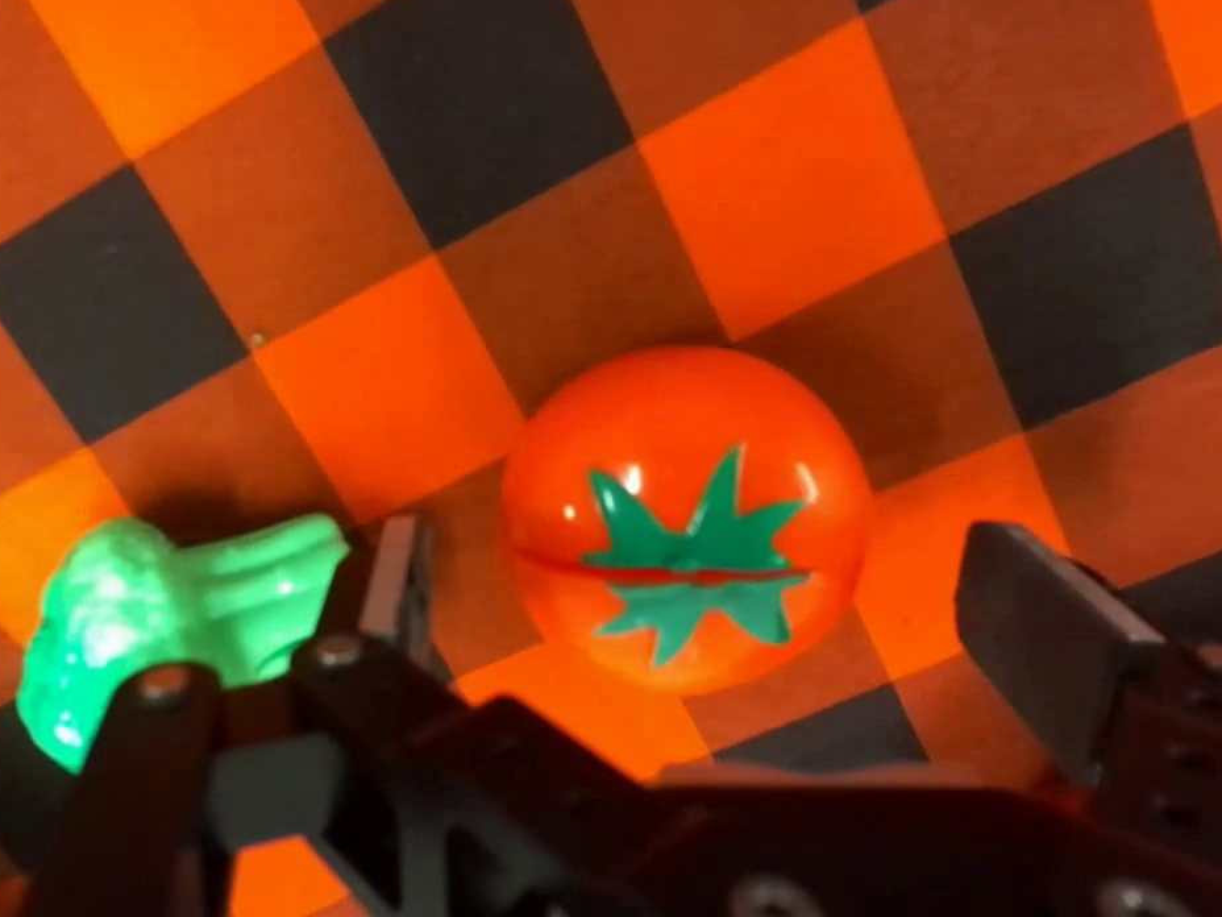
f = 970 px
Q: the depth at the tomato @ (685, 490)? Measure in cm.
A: 14.1
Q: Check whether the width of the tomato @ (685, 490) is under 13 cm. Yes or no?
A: yes
